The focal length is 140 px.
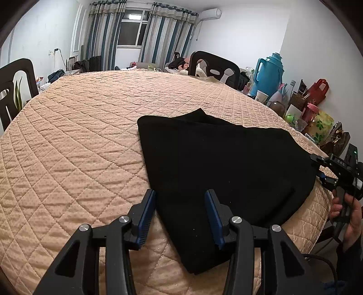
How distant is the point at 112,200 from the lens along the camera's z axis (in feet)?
0.38

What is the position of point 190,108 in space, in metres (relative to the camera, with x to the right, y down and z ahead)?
(0.027, -0.110, 0.311)

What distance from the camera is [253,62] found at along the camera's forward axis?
2015mm

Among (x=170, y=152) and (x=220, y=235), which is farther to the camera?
(x=170, y=152)

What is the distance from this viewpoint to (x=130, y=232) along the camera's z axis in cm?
7.0

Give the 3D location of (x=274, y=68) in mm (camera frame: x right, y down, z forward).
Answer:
(575, -525, 563)

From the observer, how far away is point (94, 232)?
0.211 ft

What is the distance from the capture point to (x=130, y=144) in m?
0.18

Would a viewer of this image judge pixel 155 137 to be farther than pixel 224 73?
No

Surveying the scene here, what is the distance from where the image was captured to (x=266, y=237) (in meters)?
0.06

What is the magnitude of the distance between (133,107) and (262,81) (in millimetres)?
803

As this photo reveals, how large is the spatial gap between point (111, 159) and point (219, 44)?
3911 mm

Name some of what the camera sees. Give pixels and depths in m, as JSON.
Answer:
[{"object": "blue thermos", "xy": [270, 75], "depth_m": 0.601}, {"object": "peach quilted table cover", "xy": [79, 136], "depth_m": 0.163}]

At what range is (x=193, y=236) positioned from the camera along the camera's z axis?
0.10 meters

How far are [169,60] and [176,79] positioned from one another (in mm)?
4219

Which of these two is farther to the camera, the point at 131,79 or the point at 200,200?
the point at 131,79

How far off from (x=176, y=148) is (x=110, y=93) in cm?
25.2

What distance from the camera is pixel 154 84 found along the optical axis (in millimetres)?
418
